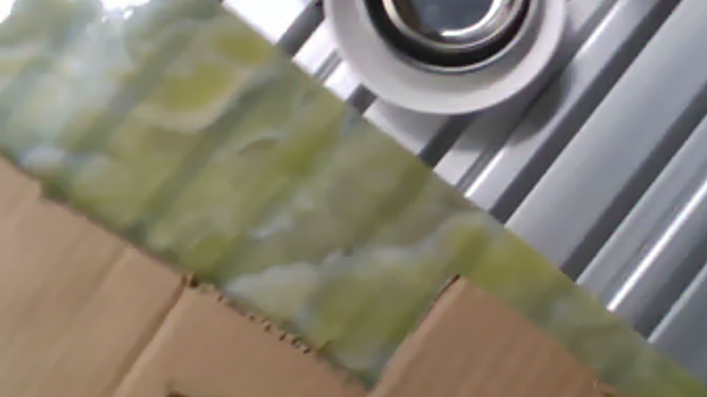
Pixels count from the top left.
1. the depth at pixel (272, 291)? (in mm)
397
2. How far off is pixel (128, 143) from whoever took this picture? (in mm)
409
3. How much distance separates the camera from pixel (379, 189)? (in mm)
398
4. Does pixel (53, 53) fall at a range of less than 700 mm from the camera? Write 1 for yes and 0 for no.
1
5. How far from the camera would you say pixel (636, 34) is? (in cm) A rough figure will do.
39
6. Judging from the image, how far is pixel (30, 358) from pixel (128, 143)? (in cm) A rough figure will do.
10
